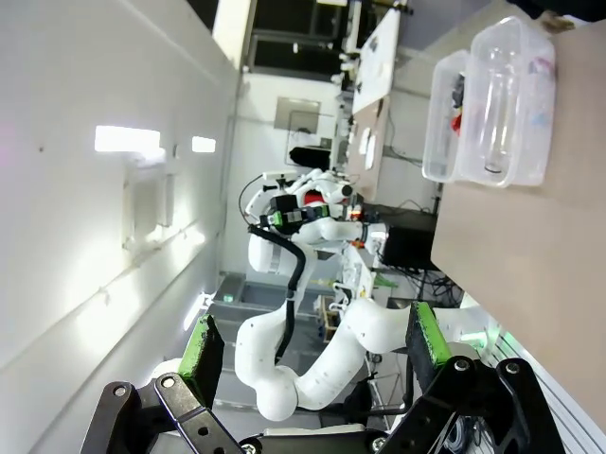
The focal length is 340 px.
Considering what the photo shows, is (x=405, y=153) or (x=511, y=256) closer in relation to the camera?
(x=511, y=256)

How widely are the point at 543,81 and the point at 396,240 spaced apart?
112.8cm

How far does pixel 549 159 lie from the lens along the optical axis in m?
0.52

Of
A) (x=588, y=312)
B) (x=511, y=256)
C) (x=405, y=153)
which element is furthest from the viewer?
(x=405, y=153)

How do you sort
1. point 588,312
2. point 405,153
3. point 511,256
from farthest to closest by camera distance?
point 405,153 → point 511,256 → point 588,312

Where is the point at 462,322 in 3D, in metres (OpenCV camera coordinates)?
(0.390, 0.222, 0.786)

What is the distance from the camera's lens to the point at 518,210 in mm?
609

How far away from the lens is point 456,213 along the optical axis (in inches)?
35.90

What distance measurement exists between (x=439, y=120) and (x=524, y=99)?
1.165 ft

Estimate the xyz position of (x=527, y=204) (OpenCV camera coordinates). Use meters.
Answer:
(0.431, -0.057, 0.575)

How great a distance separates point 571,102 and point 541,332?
1.350 feet

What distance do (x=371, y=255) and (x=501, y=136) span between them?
3.932 ft

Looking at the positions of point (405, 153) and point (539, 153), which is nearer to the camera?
point (539, 153)

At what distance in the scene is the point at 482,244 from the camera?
0.74 m

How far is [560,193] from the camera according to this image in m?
0.49

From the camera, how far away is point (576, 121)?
0.44 meters

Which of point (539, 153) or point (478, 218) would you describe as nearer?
point (539, 153)

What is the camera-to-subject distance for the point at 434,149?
33.52 inches

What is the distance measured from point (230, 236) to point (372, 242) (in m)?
3.82

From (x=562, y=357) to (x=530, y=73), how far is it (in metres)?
0.48

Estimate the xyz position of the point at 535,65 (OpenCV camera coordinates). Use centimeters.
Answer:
(39.9, -29.5, 45.6)

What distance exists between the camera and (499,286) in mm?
642

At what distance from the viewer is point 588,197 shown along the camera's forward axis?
16.44 inches
